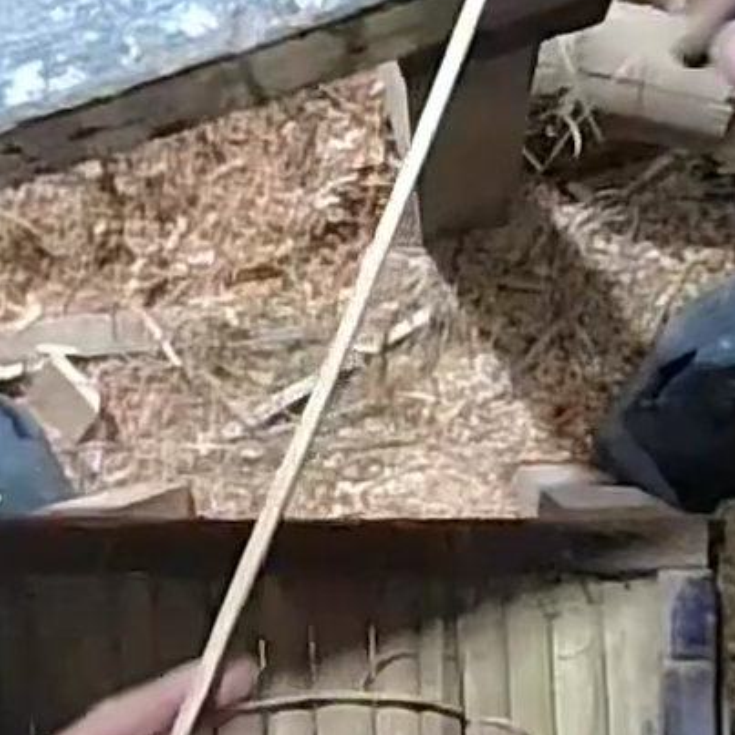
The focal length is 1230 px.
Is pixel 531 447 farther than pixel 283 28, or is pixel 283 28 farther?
pixel 531 447

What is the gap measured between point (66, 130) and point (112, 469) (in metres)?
0.56

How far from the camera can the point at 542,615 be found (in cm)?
53.9

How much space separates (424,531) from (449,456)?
33.7 cm

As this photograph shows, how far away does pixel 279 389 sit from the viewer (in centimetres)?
88.4

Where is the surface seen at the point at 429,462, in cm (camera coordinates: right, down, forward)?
(4.4, 6.7, 87.9)

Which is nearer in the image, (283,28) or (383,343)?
(283,28)

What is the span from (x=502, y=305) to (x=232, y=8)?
529mm

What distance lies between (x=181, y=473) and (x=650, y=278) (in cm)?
36.1

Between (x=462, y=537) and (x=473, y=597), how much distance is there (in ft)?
0.09

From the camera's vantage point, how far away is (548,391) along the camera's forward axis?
0.87m

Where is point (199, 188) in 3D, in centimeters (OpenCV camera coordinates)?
(-11.7, -12.5, 85.4)

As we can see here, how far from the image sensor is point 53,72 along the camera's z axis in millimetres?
350

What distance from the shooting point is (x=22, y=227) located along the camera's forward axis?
868 millimetres

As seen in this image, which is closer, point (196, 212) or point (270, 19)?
point (270, 19)

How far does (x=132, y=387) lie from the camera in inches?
35.37

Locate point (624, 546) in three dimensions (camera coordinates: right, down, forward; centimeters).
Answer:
(11.0, 7.6, 53.3)

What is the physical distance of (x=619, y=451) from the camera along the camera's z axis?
0.71 metres

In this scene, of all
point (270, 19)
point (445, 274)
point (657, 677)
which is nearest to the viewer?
point (270, 19)

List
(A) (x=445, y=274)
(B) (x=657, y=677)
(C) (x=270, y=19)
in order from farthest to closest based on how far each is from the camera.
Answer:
1. (A) (x=445, y=274)
2. (B) (x=657, y=677)
3. (C) (x=270, y=19)

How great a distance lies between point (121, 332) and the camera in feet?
2.91

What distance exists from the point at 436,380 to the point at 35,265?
0.985 feet

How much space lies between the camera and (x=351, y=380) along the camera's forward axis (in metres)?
0.89
